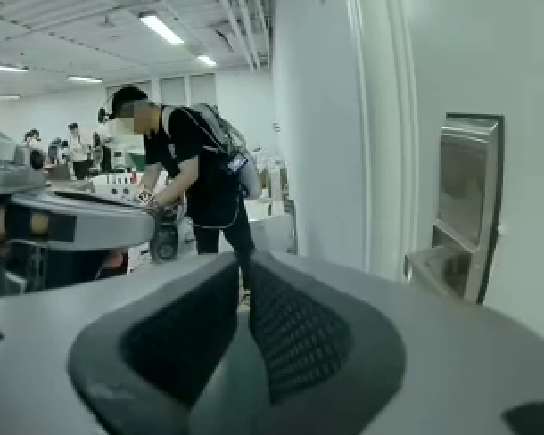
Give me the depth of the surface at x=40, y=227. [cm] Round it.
15 centimetres from the camera.

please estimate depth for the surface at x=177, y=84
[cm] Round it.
350 centimetres or so.

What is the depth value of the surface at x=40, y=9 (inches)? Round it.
The surface at x=40, y=9 sits about 60 inches away.

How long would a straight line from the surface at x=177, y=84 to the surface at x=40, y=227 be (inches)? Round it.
It comes to 160 inches.

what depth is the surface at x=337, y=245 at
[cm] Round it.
Roughly 78 centimetres.

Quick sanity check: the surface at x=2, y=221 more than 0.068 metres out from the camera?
Yes.

